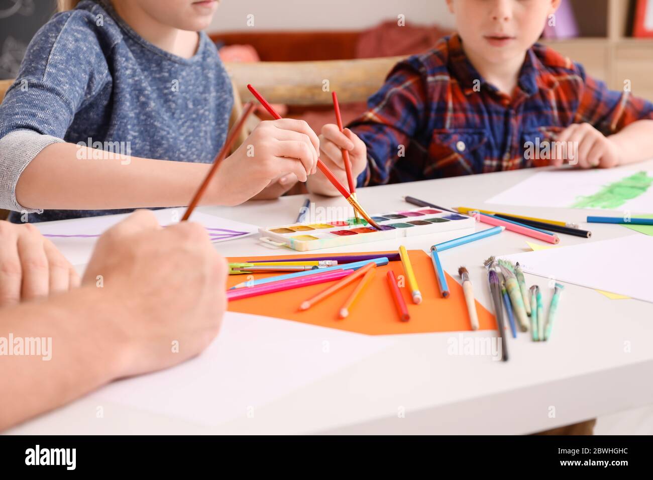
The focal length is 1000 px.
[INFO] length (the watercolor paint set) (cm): 20.4
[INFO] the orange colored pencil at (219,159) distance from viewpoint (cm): 66.8
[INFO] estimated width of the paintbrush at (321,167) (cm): 0.6
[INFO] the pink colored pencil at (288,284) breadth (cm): 0.7
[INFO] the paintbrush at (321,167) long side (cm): 19.1
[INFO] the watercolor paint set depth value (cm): 94.1
